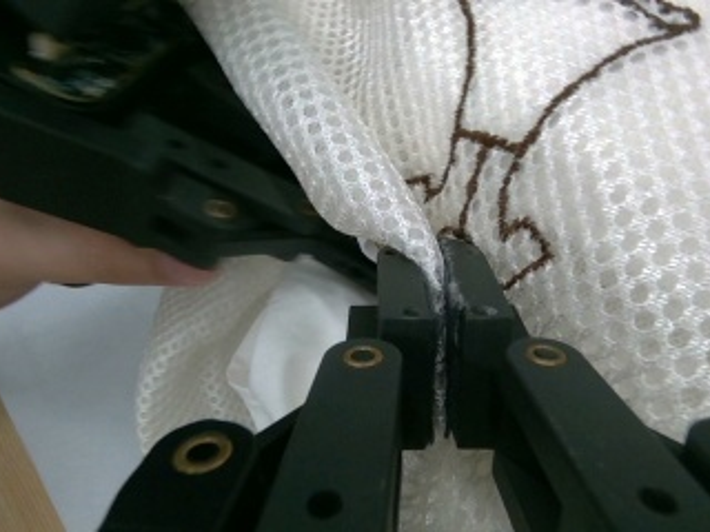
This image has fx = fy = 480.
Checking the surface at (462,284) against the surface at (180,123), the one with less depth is the surface at (462,284).
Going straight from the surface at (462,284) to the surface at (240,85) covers 68 mm.
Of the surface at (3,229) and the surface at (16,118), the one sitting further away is the surface at (3,229).
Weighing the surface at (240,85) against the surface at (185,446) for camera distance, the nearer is the surface at (185,446).
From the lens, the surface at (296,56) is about 104 mm away.
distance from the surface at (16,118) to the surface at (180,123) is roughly 41 mm
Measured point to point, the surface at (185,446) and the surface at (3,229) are 99 mm apart.
